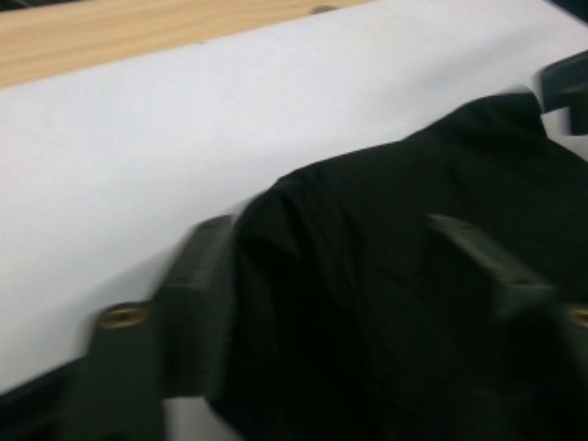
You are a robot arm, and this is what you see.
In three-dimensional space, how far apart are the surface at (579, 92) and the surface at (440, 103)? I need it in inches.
3

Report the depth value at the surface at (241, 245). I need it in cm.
14

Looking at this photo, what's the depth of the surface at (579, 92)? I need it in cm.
20

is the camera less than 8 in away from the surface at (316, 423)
yes

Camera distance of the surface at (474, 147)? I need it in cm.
22

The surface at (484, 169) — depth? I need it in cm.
21

